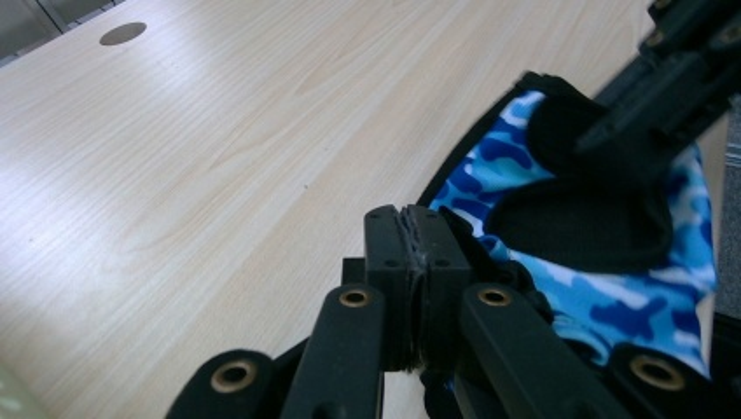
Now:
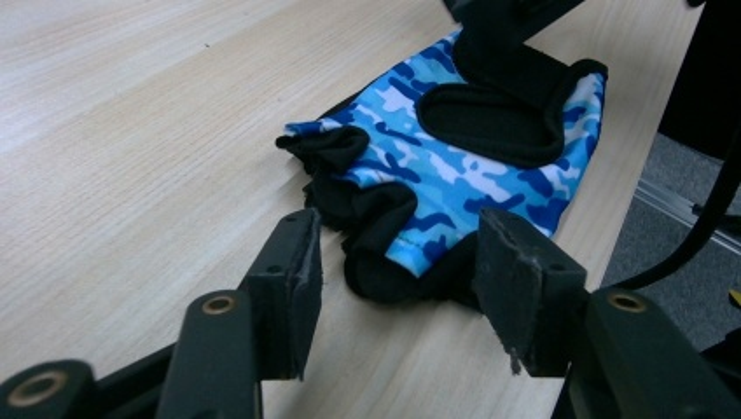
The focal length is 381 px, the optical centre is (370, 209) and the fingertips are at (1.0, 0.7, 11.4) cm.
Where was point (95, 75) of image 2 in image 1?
[237, 236]
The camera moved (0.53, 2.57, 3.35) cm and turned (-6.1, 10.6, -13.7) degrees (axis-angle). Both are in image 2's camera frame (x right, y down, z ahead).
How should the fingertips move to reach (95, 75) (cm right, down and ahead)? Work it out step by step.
Same point in image 1: (237, 236)
Lens distortion: small
With the camera's turn undone = (237, 236) rotated by (6.1, -10.6, 13.7) degrees = (154, 152)
Parallax in y = 152 - 75 = 77 px
Pixels from centre = 152 - 209 = -57 px
Depth = (focal length * move down - pixels from centre * move ahead) / parallax = (381 * 2.57 - (-57) * 3.35) / 77 = (979.17 - (-190.95)) / 77 = 1170.12 / 77 = 15.2 cm
Right of the camera = (x - centre x) * depth / focal length = (95 - 370) * 15.2 / 381 = -11.0 cm
Down from the camera = (y - centre y) * depth / focal length = (75 - 209) * 15.2 / 381 = -5.3 cm
From the fingertips = (right, down, depth) - fingertips = (-11.0, -5.3, 15.2) - (1.0, 0.7, 11.4) = (-12.0, -6.0, 3.8) cm
Is that point where the fingertips would close? no
